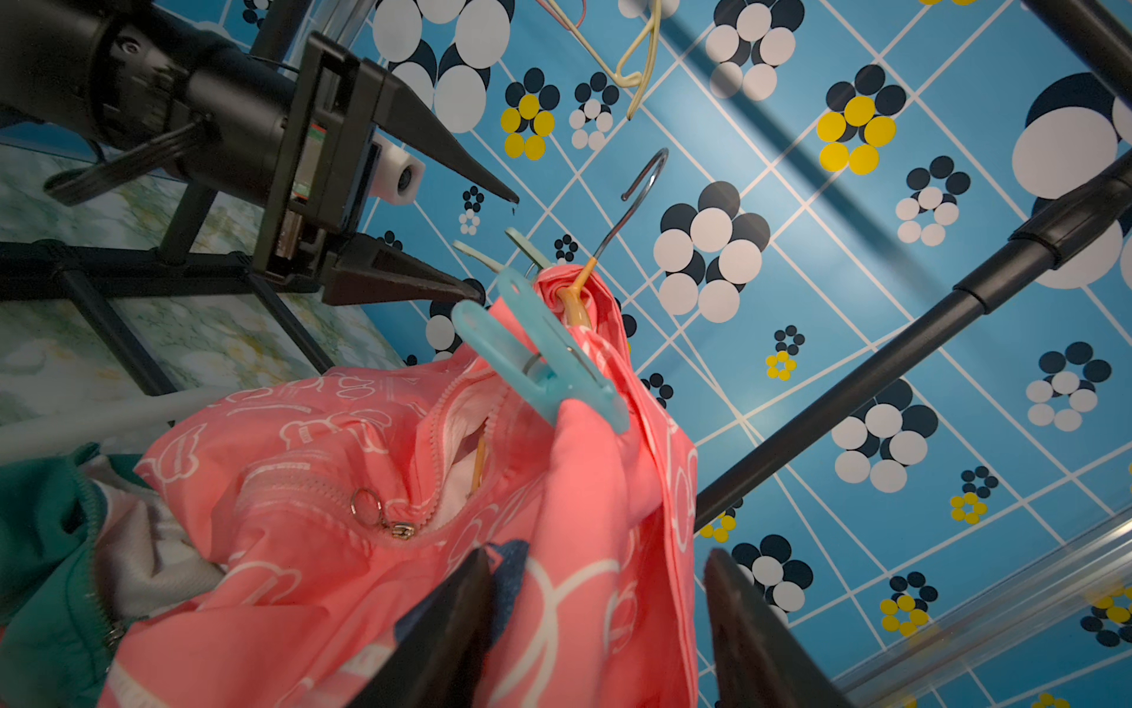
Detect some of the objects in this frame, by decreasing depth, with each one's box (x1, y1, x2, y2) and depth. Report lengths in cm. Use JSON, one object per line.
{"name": "yellow hanger", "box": [544, 0, 662, 120], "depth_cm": 55.3}
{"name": "light blue clothespin", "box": [452, 268, 629, 434], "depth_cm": 11.5}

